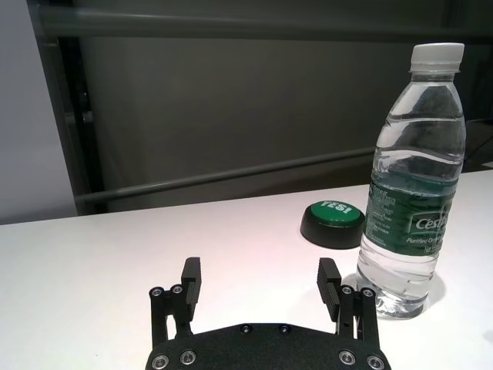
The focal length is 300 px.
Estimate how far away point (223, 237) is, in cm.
41.8
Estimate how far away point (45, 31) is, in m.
0.53
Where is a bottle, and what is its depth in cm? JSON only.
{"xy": [411, 186], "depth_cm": 22.8}
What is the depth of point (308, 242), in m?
0.40
